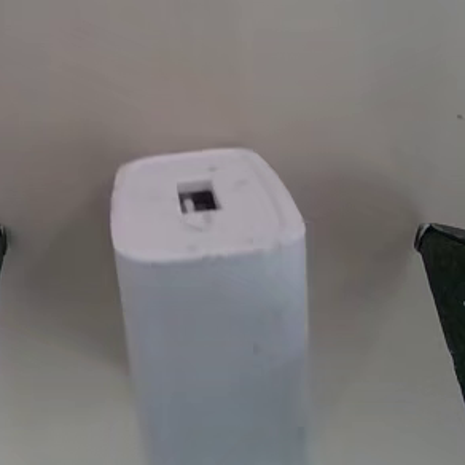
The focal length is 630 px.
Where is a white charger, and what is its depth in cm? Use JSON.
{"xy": [209, 246], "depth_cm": 8.0}
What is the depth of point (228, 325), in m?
0.082
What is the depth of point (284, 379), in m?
0.085
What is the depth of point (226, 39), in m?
0.098
